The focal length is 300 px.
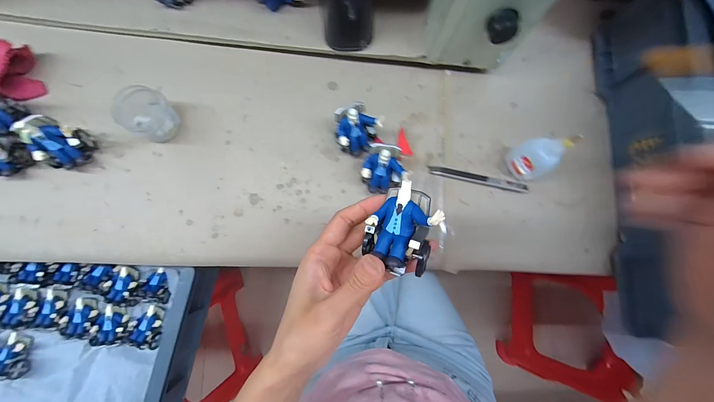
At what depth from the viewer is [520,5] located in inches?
11.87

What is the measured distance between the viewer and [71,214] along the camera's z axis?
1.158 feet

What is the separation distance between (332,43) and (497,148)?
9.71 inches

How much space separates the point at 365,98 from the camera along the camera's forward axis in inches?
15.56

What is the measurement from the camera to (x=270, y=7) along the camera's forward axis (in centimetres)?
38.5

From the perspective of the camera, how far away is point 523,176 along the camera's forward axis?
1.217 ft

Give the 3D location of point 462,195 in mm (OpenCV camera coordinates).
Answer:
(131, -7, 378)

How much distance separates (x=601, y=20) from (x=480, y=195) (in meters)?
0.321

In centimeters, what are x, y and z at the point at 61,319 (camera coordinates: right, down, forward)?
(-47.7, 19.1, 48.9)

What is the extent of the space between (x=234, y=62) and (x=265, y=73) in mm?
43

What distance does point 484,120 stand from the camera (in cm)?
39.9

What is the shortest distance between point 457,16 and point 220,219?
34.8cm

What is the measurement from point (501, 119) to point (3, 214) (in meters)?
0.616

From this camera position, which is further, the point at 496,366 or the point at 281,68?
the point at 496,366

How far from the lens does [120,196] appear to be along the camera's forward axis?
1.185 ft

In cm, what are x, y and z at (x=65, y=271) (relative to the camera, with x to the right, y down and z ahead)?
(-48.7, 11.8, 50.7)

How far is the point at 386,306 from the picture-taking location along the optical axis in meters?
0.501

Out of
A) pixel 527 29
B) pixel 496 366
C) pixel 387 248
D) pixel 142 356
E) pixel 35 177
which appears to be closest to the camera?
pixel 387 248

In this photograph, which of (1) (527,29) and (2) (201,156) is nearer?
(1) (527,29)

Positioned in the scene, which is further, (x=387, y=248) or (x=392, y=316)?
(x=392, y=316)

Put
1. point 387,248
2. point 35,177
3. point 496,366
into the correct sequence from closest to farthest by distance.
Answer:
point 387,248
point 35,177
point 496,366

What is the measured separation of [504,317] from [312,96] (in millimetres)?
974

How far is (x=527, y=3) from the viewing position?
298mm
